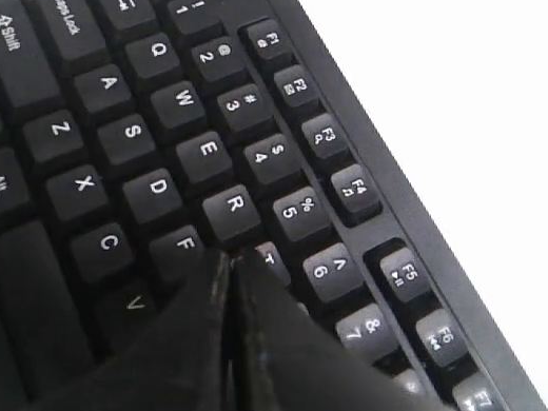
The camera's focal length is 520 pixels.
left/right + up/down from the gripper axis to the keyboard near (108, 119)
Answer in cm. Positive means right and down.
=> (-3.7, -3.1)
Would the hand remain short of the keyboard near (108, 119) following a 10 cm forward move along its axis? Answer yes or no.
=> No.
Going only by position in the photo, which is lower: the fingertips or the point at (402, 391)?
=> The point at (402, 391).
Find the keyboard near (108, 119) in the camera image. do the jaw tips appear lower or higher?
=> Lower.
